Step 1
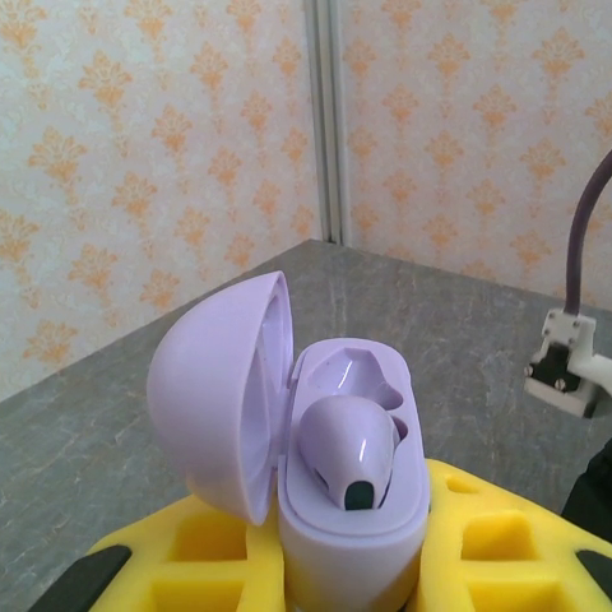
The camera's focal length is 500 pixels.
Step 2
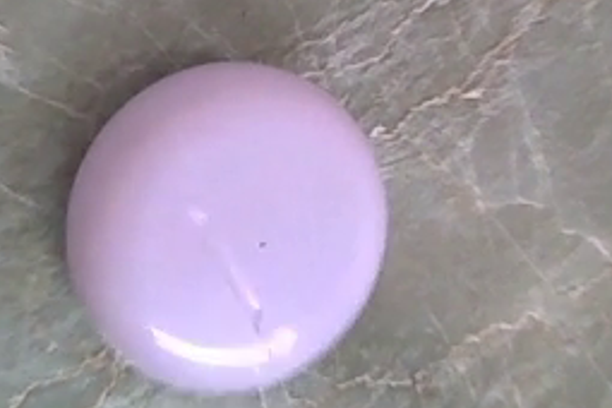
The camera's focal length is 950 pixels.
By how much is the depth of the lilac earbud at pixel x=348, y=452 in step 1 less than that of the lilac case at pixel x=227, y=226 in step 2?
7.2 centimetres
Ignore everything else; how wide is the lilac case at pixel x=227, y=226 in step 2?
4.8 centimetres
